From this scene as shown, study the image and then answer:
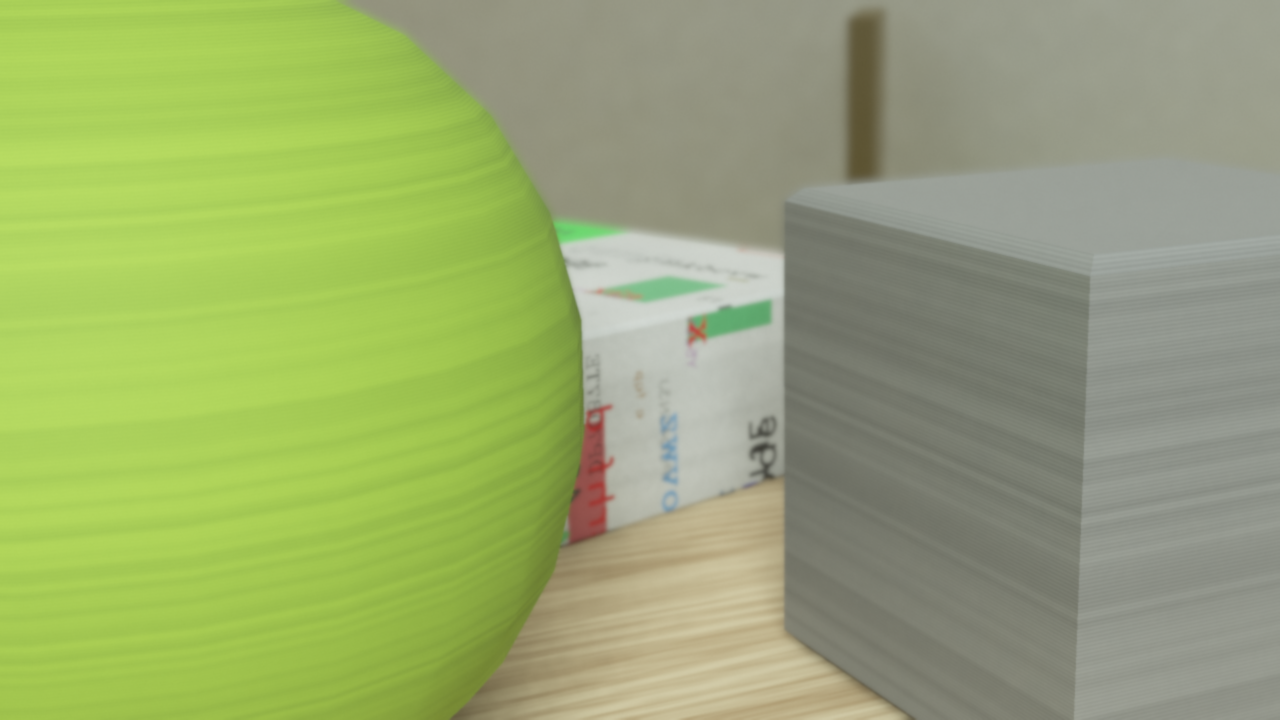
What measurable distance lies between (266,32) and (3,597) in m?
0.04

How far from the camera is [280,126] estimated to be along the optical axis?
127 millimetres

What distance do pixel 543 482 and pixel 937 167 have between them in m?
3.81

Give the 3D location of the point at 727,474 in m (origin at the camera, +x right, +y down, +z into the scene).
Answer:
(0.012, 0.015, 0.246)

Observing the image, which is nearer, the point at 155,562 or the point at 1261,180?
the point at 155,562

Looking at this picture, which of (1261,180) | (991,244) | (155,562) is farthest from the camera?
(1261,180)

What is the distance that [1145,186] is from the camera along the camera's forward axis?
0.18m

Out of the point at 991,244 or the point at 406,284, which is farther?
the point at 991,244

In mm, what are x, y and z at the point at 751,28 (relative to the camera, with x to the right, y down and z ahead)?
(240, -714, 3925)

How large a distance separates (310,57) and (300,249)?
0.69 inches

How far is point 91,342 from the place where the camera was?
0.383 ft

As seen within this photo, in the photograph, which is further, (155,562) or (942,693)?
(942,693)

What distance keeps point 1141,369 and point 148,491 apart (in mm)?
77

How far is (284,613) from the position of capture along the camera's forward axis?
0.12m

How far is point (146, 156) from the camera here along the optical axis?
121 mm

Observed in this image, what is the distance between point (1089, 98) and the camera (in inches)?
147.44

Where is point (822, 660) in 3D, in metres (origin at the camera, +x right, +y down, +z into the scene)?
(0.019, 0.031, 0.191)

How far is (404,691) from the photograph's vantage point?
0.14 meters

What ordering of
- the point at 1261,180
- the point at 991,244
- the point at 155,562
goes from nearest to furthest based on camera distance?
the point at 155,562
the point at 991,244
the point at 1261,180

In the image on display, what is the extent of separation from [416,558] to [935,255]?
5.7 cm

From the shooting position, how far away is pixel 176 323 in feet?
0.39

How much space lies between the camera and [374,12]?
4182 millimetres

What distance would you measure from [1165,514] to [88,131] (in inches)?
3.51
